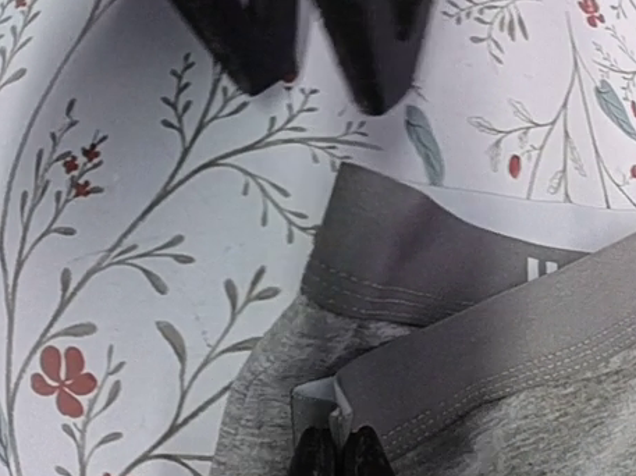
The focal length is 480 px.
1. how far away is the spot at pixel x=590, y=41 from the camera in this shot
16.8 centimetres.
2. how far away is the spot at pixel x=334, y=259 from the camera in this shot
11.4 centimetres.
3. how far away is the spot at pixel x=596, y=475 from the camera in this shot
11.5 centimetres.
4. how far away is the spot at pixel x=482, y=64 from the camera in this shot
14.4 centimetres.
5. how far away is the spot at pixel x=42, y=99 from the camera in this shot
10.1 centimetres.
6. how far away is the spot at pixel x=564, y=178 from the camera in this shot
14.9 centimetres.
7. How far from the camera would you say the spot at pixel x=382, y=354 is?
11.2 centimetres.
